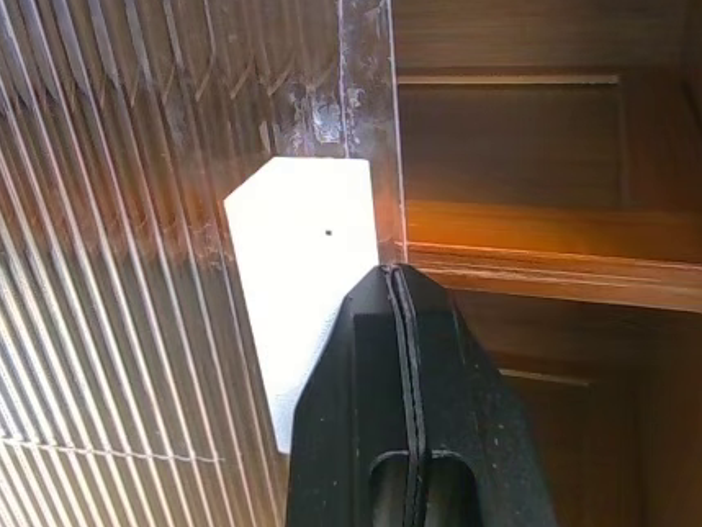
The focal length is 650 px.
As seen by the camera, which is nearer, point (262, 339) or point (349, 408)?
point (349, 408)

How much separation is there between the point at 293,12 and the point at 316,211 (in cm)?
3.3

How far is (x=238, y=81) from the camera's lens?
0.364ft

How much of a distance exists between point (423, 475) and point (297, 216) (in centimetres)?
4.9

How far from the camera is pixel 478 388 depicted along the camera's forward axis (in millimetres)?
77

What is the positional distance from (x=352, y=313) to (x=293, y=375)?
0.096 ft

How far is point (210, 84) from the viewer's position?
0.372ft

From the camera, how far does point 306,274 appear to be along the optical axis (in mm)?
105

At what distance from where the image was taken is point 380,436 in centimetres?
7.1

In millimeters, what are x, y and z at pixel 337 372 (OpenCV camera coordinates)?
(-2, 14, 81)

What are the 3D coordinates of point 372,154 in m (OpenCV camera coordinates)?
(0.004, -0.018, 0.109)

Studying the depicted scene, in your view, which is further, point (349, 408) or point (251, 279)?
point (251, 279)

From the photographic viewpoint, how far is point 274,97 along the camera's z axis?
10.9cm

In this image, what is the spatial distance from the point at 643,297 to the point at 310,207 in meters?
0.096

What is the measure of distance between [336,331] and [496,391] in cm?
2.4

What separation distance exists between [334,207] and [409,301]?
2.2cm

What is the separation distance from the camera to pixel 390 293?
0.316 ft

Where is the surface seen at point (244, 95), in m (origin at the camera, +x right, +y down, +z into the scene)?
(-0.018, -0.029, 0.111)

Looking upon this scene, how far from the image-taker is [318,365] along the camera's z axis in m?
0.083

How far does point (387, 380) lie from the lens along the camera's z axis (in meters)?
0.078
